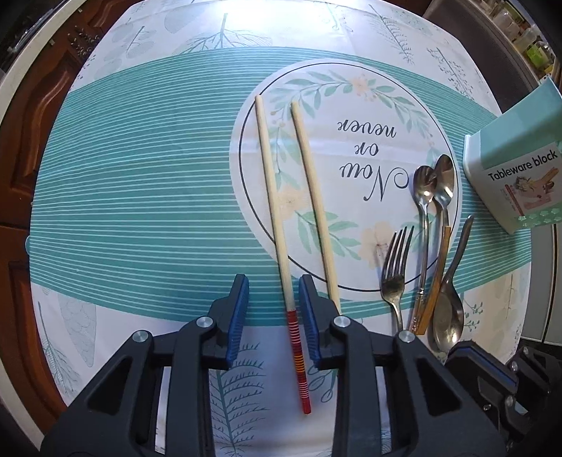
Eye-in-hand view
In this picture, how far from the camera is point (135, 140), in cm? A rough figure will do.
12 cm
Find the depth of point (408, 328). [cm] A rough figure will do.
12 cm
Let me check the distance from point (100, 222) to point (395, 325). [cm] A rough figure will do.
21 cm
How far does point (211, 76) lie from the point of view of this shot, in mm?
127 mm
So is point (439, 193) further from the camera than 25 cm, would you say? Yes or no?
no
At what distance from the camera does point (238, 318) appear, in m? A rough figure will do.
0.08 m
